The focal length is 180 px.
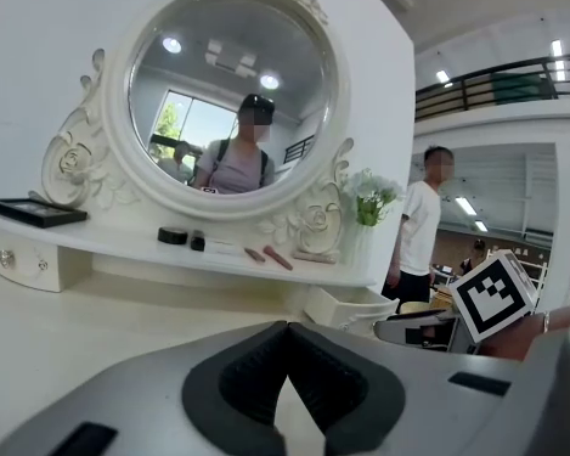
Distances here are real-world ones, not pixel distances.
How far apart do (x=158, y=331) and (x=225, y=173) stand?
0.28m

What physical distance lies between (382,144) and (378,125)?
2.38 inches

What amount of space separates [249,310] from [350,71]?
673 mm

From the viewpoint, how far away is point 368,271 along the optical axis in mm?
587

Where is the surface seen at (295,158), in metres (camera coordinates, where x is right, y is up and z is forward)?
(0.024, 0.155, 0.392)

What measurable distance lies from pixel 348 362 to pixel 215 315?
25.1cm

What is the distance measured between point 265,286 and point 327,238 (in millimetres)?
188

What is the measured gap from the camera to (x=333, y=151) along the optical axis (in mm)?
407

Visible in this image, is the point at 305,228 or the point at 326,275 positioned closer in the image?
the point at 326,275

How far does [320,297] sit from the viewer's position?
0.29 metres

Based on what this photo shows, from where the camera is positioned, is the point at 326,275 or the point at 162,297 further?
the point at 326,275

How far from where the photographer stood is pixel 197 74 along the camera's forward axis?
283 mm

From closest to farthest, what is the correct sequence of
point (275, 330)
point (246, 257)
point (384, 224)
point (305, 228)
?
point (275, 330) < point (246, 257) < point (305, 228) < point (384, 224)

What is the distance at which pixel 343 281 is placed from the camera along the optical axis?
317 mm

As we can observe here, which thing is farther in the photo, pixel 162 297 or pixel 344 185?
pixel 344 185

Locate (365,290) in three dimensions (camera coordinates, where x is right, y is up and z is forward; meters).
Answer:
(0.172, -0.133, 0.362)

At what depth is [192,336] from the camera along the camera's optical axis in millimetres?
198

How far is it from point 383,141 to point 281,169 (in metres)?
0.40

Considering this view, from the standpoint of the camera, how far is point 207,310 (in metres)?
0.26

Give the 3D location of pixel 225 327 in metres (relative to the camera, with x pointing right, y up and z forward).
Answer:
(-0.086, -0.143, 0.236)

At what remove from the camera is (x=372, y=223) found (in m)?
0.47

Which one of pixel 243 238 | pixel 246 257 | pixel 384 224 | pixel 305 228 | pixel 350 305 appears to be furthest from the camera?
pixel 384 224

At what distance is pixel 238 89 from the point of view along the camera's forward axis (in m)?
0.32
